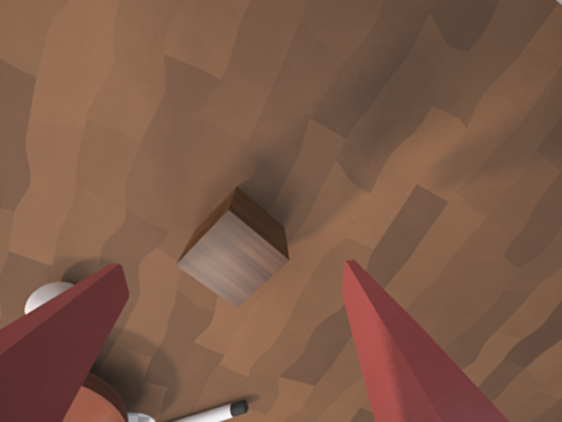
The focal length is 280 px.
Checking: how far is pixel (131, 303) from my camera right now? 183 mm
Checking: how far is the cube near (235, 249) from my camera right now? 130 mm
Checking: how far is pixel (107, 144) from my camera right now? 147 mm
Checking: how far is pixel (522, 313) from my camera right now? 203 mm
